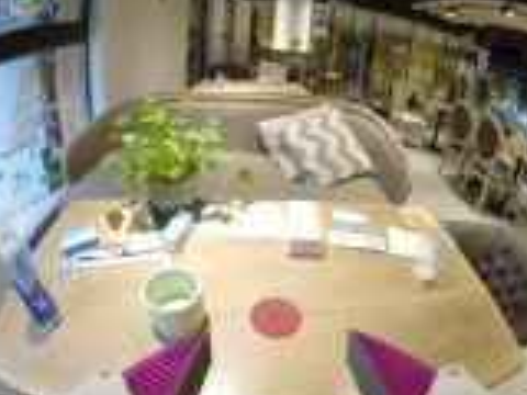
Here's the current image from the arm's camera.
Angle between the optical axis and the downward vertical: 60 deg
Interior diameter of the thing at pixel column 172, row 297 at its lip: 89 mm
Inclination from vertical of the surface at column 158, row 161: 28 deg
